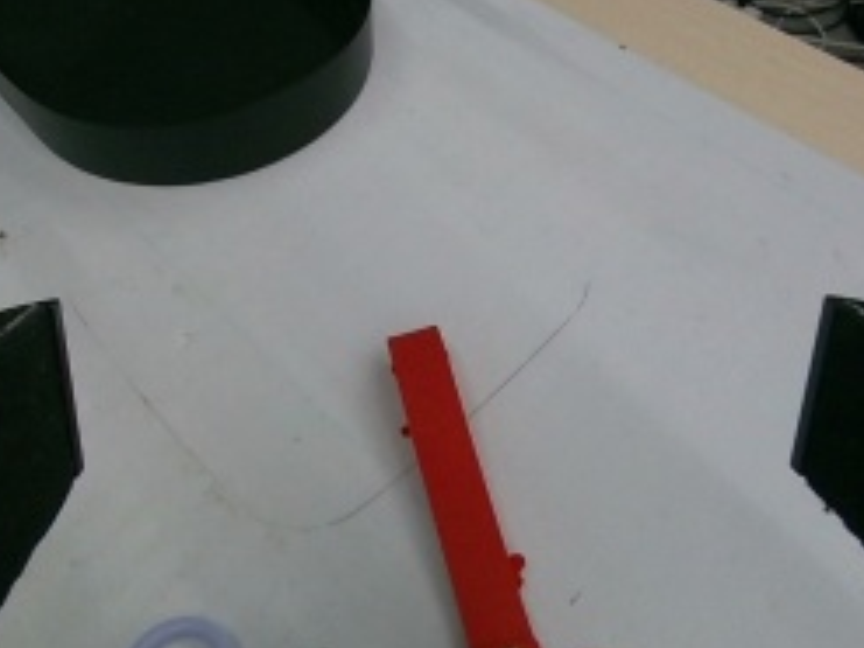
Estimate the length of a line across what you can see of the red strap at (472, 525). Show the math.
Actual size ~ 1.5 cm
Edges: (440, 535), (493, 520)
Size in pixels = sqrt((493 - 440)**2 + (535 - 520)**2) = 55 px
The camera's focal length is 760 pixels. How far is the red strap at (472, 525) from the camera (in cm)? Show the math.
Depth = focal length * actual size / size in pixels = 760 * 1.5 / 55 = 20.7 cm
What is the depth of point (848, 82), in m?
0.33
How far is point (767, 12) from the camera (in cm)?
131.6
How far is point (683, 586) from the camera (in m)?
0.20
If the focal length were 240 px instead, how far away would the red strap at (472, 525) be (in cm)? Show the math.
Depth = focal length * actual size / size in pixels = 240 * 1.5 / 55 = 6.5 cm
